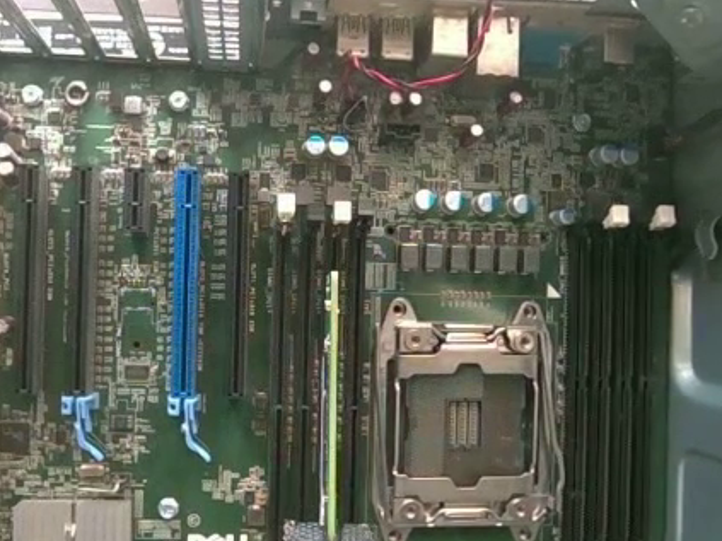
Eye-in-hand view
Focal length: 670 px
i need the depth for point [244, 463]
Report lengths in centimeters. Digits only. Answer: 26.8
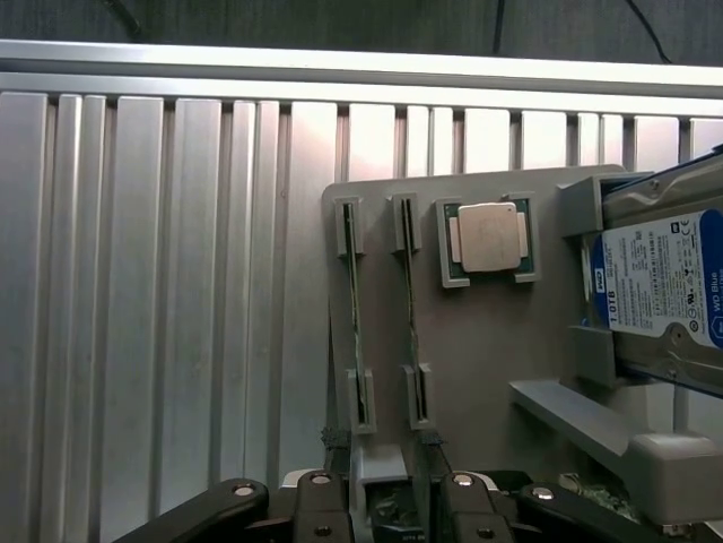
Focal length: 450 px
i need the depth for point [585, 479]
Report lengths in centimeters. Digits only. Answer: 27.8
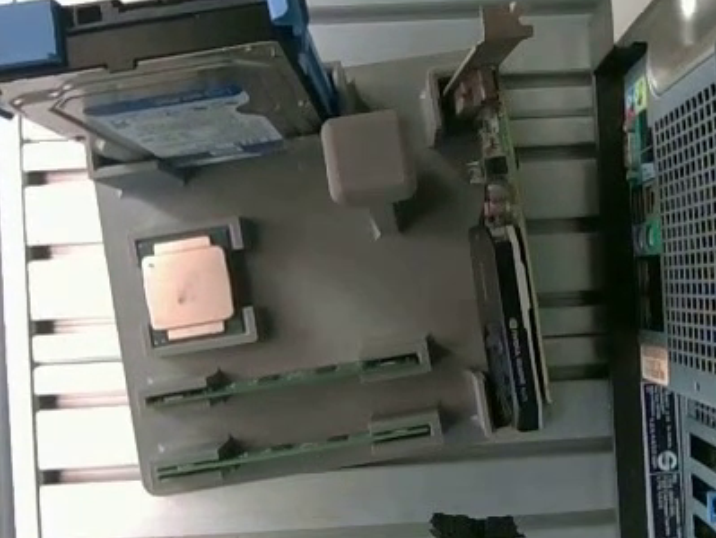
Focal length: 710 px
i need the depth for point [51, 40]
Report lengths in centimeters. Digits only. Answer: 23.2
